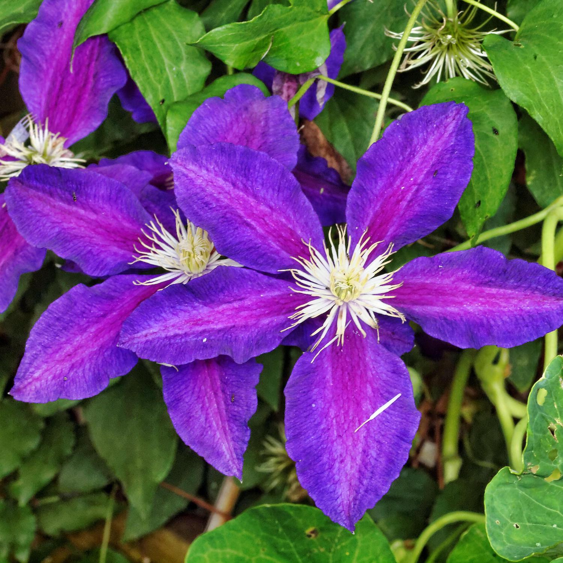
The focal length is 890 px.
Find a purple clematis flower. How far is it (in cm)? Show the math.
Position in the image: (297, 80)
Edge pixels: (272, 93), (343, 56)
Apparent size = √((343 − 272)² + (93 − 56)²) = 80 px
Actual size ≈ 2.5 cm
Distance = focal length × actual size ÷ apparent size = 890 × 2.5 ÷ 80 = 27.8 cm
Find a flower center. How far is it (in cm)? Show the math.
Position in the image: (344, 288)
Edge pixels: (284, 329), (392, 247)
Apparent size = √((392 − 284)² + (329 − 247)²) = 136 px
Actual size ≈ 3.7 cm
Distance = focal length × actual size ÷ apparent size = 890 × 3.7 ÷ 136 = 24.2 cm
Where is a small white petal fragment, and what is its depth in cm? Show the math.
Position in the image: (379, 411)
Edge pixels: (354, 432), (400, 393)
Apparent size = √((400 − 354)² + (432 − 393)²) = 60 px
Actual size ≈ 1.6 cm
Distance = focal length × actual size ÷ apparent size = 890 × 1.6 ÷ 60 = 23.7 cm
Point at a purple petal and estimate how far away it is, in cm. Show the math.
Position in the image: (335, 423)
Edge pixels: (342, 524), (356, 330)
Apparent size = √((356 − 342)² + (524 − 330)²) = 195 px
Actual size ≈ 5.1 cm
Distance = focal length × actual size ÷ apparent size = 890 × 5.1 ÷ 195 = 23.3 cm
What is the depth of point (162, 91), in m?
0.27
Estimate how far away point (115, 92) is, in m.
0.28
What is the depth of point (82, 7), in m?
0.27
